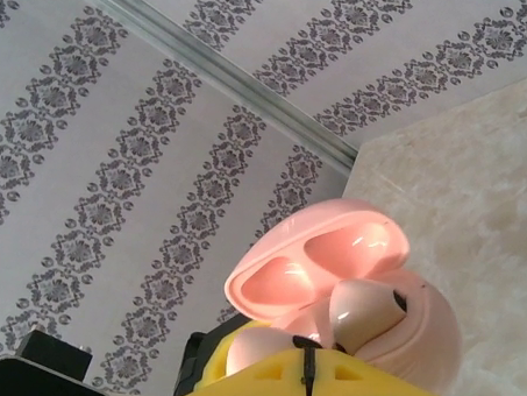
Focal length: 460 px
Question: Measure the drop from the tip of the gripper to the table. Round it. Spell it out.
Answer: Thirty-two centimetres

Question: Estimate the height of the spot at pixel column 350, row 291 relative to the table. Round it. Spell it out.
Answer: Thirty-two centimetres

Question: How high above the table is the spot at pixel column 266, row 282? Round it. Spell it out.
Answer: Thirty-two centimetres

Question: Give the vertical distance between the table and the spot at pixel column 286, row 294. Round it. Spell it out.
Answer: Thirty-two centimetres

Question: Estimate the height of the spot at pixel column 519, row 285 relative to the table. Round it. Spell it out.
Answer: Zero centimetres

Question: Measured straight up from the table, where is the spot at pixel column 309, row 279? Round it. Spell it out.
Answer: Thirty-two centimetres

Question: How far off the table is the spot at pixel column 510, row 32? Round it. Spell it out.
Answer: Seven centimetres

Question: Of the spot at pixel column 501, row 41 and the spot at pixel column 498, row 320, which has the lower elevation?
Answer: The spot at pixel column 498, row 320

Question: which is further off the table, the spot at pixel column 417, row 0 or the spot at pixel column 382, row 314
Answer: The spot at pixel column 382, row 314

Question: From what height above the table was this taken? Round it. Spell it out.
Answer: Thirty-seven centimetres

